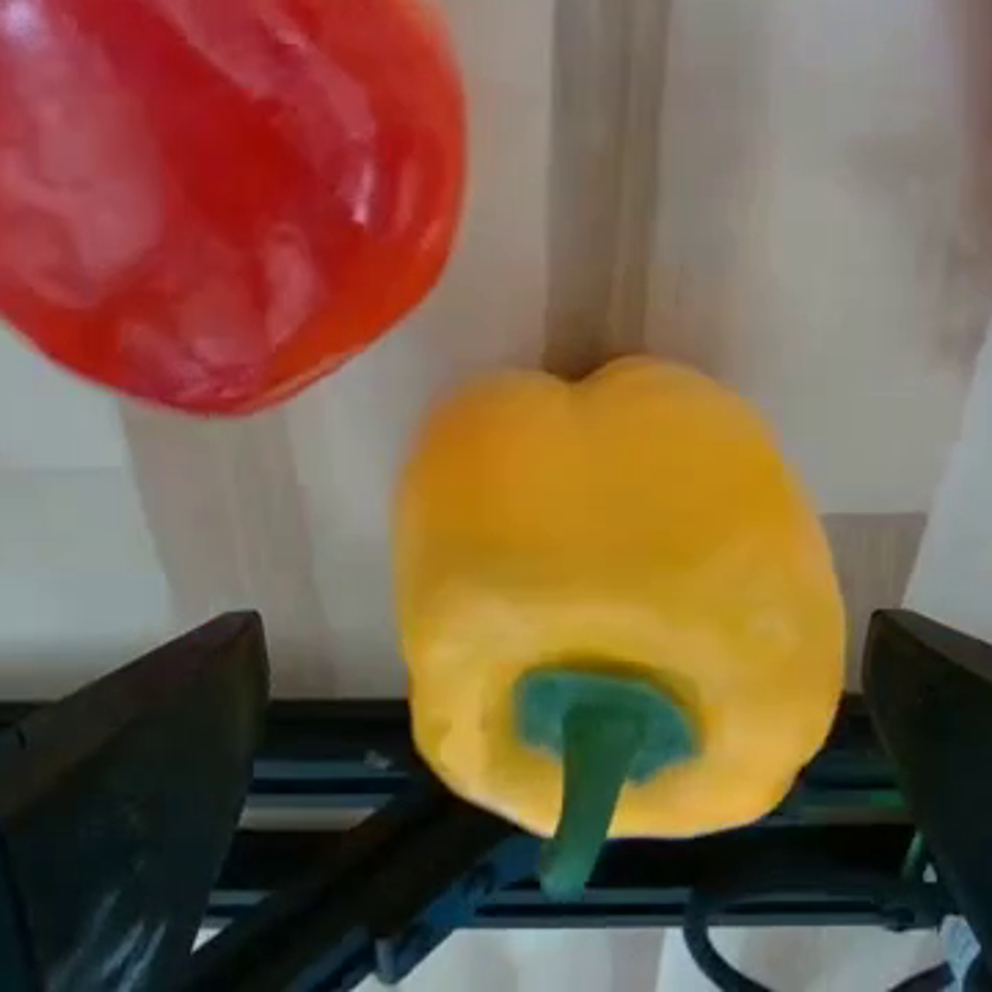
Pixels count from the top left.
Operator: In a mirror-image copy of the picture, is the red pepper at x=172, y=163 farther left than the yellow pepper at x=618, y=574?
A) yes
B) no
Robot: B) no
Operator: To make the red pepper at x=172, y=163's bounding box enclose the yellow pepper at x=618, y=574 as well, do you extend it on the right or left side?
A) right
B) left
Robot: A) right
